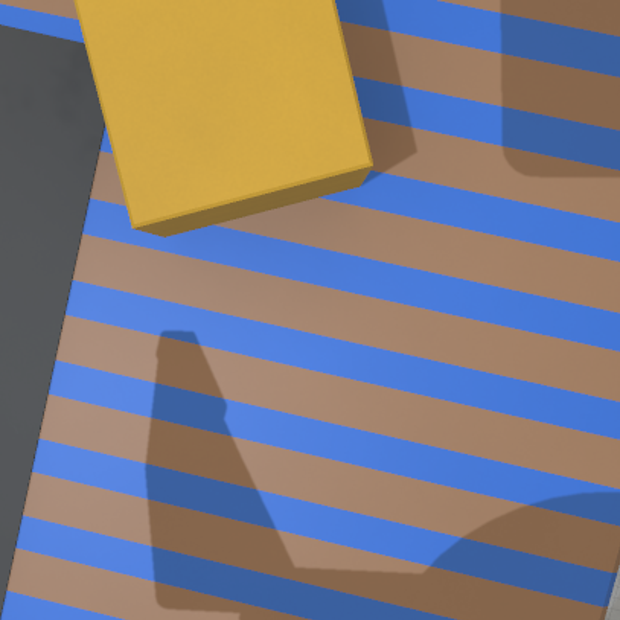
How far across, left or right, is the spot at (419, 488) from the jaws? (Unit: centimeters) Count right as positive.
Answer: 4
Determine whether the gripper is lined up with the spot at (508, 78) to a tolerance of 4cm.
Answer: nope
Tell me the along-axis distance from the gripper's tips to the block. (Unit: centimeters)
Answer: 10
how much further forward from the fingertips to the spot at (236, 134)
(Unit: centimeters)
Answer: 9
Tell me the along-axis distance from the gripper's tips to the spot at (508, 78). (Unit: centimeters)
Answer: 14
